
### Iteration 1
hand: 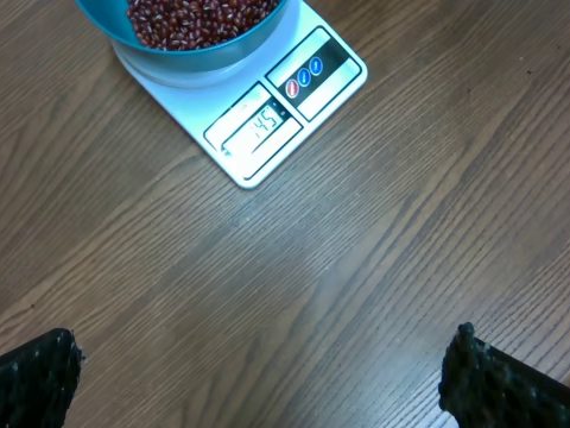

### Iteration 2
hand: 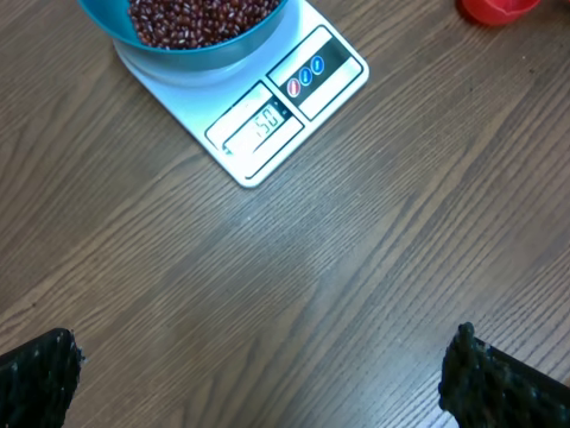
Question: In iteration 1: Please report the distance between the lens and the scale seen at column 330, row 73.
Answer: Close to 33.5 centimetres.

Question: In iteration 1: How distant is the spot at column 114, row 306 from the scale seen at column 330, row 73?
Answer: My estimate is 27.3 centimetres.

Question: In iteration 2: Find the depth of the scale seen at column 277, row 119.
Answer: That's 32.9 centimetres.

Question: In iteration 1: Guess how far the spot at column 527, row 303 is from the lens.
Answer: The camera is 33.3 centimetres from the spot at column 527, row 303.

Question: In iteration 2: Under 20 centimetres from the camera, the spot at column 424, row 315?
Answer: No

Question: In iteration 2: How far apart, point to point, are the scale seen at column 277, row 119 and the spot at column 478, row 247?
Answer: Approximately 20.3 centimetres.

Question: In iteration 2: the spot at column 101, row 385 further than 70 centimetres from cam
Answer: No

